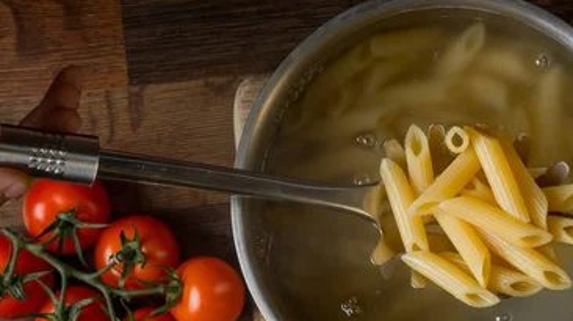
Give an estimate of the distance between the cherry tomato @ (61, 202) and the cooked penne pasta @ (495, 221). Approx. 0.215m
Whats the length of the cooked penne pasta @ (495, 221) Approx. 0.046m
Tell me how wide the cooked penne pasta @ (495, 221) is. Approx. 0.010m
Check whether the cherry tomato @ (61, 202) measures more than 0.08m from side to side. No
